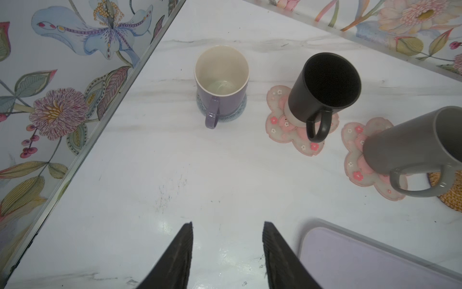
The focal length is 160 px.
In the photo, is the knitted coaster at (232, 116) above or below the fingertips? above
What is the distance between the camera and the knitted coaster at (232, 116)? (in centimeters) ~32.3 centimeters
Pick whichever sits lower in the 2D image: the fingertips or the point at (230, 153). the fingertips
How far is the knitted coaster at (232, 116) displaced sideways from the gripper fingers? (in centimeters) right: 0.7 centimeters
